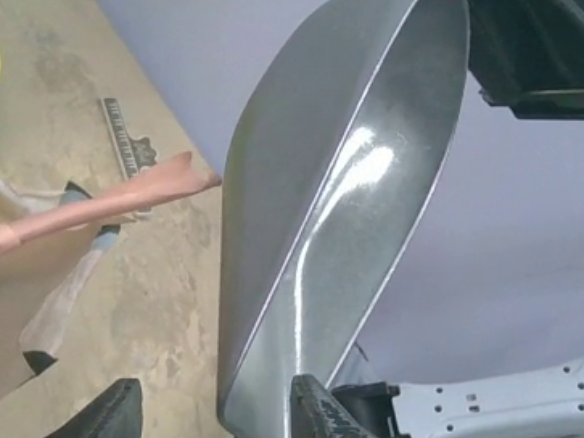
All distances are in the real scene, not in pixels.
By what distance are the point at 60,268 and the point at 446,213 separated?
629mm

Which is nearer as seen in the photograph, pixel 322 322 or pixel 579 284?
pixel 322 322

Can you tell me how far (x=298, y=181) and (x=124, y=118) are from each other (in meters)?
0.616

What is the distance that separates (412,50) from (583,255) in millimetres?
635

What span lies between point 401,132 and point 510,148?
57.3 cm

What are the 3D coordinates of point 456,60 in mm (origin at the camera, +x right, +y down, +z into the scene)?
(49, -47, 198)

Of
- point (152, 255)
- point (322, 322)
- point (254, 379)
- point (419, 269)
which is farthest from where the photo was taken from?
point (419, 269)

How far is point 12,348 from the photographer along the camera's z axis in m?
0.210

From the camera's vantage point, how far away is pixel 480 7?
226 millimetres

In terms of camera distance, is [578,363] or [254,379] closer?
[254,379]

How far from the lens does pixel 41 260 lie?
0.200 meters

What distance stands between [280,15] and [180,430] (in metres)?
0.488

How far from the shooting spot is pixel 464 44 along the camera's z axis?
19.5 centimetres

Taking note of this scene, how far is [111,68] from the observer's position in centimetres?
74.4

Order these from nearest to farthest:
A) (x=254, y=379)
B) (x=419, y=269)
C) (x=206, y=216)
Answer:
(x=254, y=379) → (x=206, y=216) → (x=419, y=269)

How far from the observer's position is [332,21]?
6.37 inches

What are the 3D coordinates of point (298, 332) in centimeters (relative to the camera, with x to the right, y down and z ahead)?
(0.2, 3.2, 17.3)

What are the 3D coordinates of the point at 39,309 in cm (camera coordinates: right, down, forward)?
(-9.0, 3.2, 21.5)

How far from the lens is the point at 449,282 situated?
0.804 meters

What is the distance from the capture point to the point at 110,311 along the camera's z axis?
1.805 ft

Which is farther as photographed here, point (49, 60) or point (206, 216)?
point (206, 216)

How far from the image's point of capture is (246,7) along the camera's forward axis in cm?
77.0
